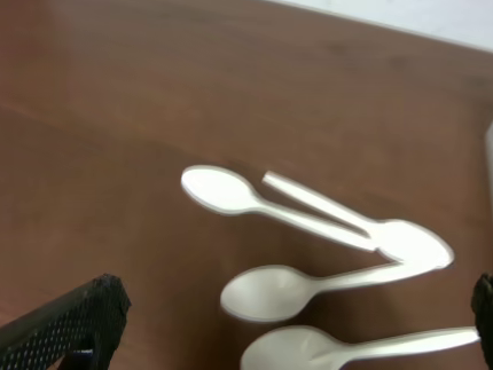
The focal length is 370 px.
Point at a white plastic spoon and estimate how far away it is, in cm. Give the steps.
Position in the image: (218, 188)
Edge pixels: (183, 175), (371, 250)
Size in pixels = √((371 - 183)² + (250 - 175)²) = 202 px
Physical size ≈ 16.7 cm
Distance from the camera = focal length × physical size / size in pixels = 370 × 16.7 / 202 = 30.6 cm
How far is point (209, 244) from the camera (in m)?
0.285
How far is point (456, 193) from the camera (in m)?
0.358
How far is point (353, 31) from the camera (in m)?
0.552
